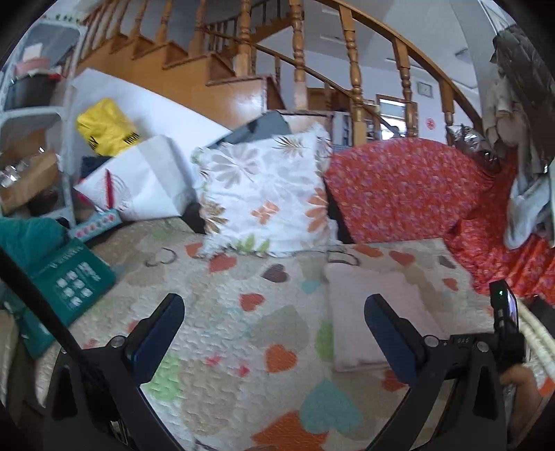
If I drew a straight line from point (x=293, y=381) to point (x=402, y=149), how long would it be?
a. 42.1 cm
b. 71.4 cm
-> b
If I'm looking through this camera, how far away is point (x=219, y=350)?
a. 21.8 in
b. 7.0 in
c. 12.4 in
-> c
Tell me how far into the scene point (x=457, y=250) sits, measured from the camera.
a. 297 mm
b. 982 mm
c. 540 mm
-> c
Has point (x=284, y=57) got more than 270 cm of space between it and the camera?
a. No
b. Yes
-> a
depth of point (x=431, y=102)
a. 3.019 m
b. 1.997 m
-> a
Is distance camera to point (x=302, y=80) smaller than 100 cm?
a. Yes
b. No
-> a
